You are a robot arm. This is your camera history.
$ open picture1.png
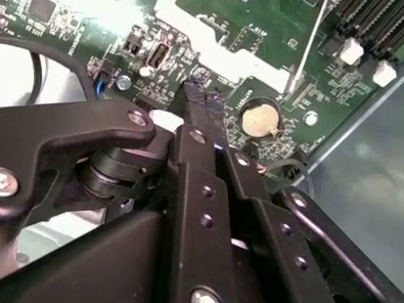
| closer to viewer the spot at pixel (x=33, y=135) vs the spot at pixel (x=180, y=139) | spot at pixel (x=33, y=135) |
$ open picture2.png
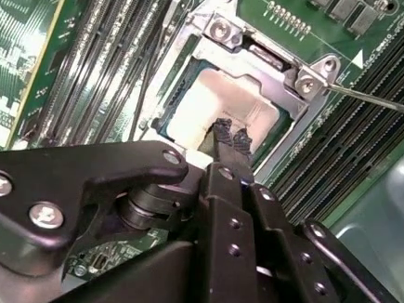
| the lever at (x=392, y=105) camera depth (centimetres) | 13 |
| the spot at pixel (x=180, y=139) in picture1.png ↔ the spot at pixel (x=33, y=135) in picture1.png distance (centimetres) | 4 |
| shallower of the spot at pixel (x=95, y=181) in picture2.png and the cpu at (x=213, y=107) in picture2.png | spot at pixel (x=95, y=181) in picture2.png |
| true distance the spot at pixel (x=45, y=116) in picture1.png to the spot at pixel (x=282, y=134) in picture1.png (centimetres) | 16 |
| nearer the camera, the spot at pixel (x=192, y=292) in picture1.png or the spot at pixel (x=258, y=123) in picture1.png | spot at pixel (x=192, y=292) in picture1.png |
